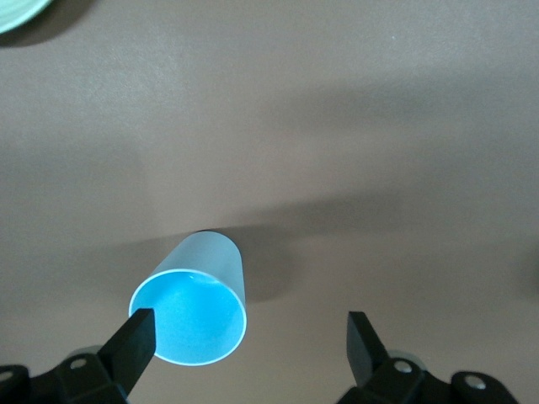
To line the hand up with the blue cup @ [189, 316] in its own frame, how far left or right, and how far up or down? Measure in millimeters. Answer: Left 57 mm and down 36 mm
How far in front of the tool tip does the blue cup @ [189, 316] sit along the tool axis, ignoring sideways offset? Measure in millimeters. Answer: About 96 mm
